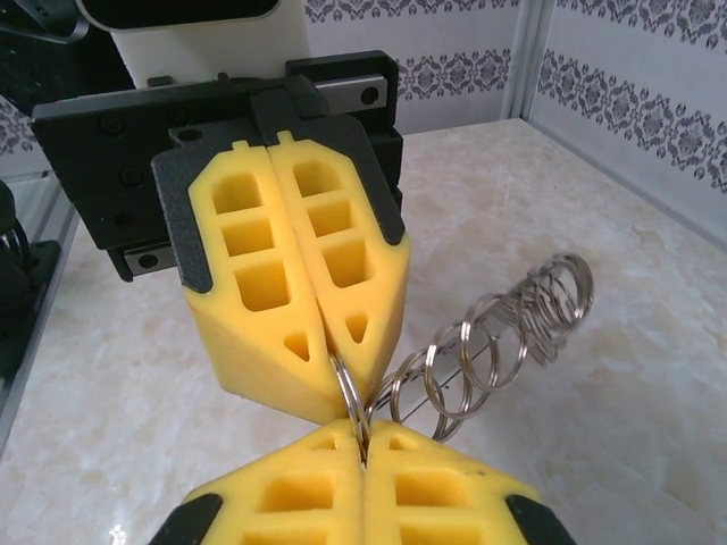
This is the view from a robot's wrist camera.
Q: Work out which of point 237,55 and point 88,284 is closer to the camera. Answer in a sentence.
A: Comparing point 237,55 and point 88,284, the smaller distance from the camera belongs to point 237,55.
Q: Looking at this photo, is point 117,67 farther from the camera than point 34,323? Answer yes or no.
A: No
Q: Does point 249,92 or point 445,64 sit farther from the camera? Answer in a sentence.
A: From the camera's viewpoint, the farther of point 249,92 and point 445,64 is point 445,64.
